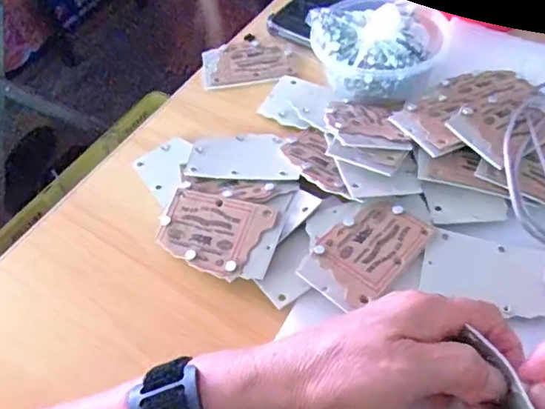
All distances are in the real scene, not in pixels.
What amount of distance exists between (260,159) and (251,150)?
13mm

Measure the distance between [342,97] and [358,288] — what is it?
178 mm

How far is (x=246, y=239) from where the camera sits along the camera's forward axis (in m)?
0.364

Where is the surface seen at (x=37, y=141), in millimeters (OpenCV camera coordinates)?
(-607, -164, 1409)

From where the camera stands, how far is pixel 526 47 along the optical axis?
0.482 meters

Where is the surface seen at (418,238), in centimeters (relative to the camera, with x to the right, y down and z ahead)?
(9.5, 2.3, 35.7)

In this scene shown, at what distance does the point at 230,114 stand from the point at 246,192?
0.336 feet

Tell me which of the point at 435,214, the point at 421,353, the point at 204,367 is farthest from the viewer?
the point at 435,214

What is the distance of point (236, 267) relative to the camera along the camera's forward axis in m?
0.355

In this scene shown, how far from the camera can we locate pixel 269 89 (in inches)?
18.85

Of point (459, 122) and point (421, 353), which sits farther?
point (459, 122)

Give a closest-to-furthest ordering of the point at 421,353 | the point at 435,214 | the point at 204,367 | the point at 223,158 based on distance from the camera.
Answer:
the point at 421,353
the point at 204,367
the point at 435,214
the point at 223,158

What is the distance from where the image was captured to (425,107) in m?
0.415

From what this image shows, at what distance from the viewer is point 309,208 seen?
0.380m

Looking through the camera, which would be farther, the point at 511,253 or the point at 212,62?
the point at 212,62

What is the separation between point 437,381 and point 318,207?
0.165 meters

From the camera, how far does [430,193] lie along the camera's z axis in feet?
1.252

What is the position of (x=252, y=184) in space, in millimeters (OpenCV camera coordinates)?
(-15, -14, 397)

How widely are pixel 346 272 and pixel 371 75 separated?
0.560 ft

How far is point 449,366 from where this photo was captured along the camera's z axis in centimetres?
24.1

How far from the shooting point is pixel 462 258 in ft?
1.148

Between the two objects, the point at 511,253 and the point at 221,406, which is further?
the point at 511,253
